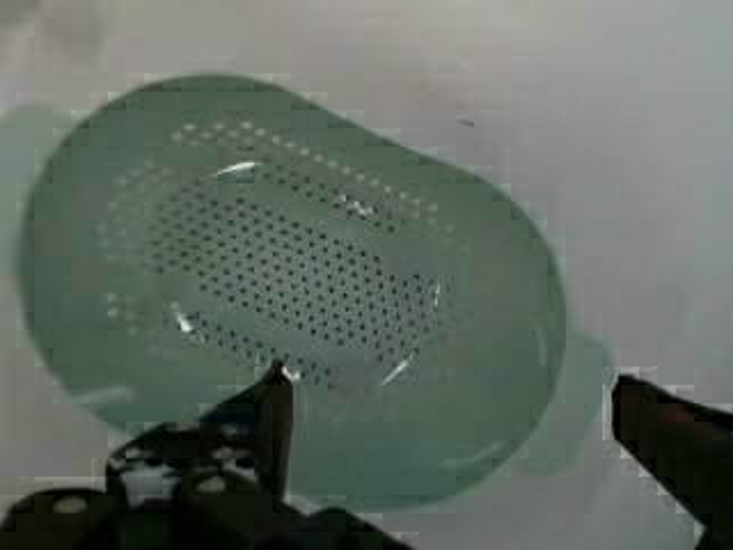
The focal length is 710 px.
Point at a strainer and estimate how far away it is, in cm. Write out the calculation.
Location: (296, 276)
Edges: (28, 197), (555, 384)
Size in pixels = √((555 - 28)² + (384 - 197)²) = 559 px
Actual size ≈ 20.0 cm
Depth = focal length · actual size / size in pixels = 710 · 20.0 / 559 = 25.4 cm
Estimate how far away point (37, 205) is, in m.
0.246
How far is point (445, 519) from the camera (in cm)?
27.0
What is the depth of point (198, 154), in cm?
25.0
